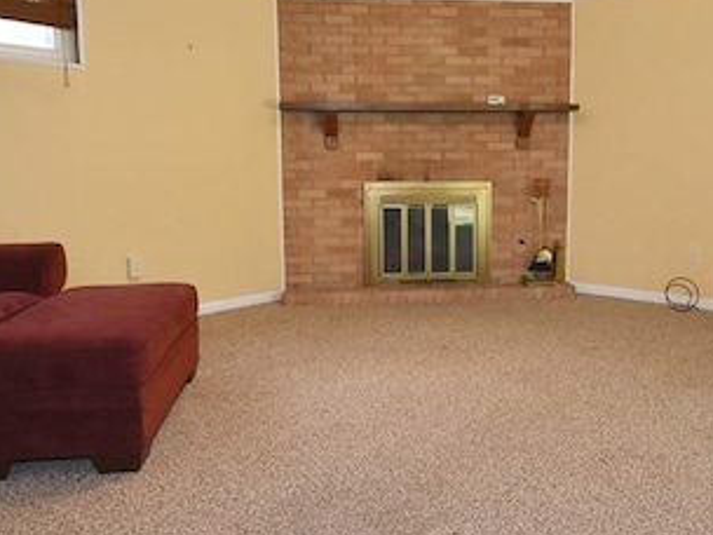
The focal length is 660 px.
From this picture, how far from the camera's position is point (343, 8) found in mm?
4386

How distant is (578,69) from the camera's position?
14.6 feet

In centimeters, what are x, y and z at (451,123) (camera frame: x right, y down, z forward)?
(68, -102, 453)

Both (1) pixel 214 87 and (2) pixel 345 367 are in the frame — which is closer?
(2) pixel 345 367

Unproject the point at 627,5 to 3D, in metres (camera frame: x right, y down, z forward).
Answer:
(1.82, -1.75, 4.15)

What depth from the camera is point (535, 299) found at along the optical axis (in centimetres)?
445

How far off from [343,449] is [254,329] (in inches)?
66.8

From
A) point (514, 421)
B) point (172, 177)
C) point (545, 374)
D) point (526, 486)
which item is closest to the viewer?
point (526, 486)

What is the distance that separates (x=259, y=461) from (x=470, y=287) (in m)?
2.51

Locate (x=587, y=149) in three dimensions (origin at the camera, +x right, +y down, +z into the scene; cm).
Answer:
(165, -84, 449)

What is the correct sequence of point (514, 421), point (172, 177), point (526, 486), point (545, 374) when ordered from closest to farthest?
point (526, 486)
point (514, 421)
point (545, 374)
point (172, 177)

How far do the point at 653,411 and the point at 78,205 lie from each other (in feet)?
10.1

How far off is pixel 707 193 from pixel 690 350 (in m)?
1.30

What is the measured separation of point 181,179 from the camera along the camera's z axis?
417 cm

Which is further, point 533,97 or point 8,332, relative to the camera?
point 533,97

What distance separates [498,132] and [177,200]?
2.19 meters

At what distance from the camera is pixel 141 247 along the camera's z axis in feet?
13.3

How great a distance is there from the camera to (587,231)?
457 centimetres

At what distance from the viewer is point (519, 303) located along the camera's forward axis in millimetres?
4342

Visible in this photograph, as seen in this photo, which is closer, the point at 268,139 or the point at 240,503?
the point at 240,503

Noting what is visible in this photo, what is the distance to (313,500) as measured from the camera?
2.02m

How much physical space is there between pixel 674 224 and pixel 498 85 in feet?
4.98

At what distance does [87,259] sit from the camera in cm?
388
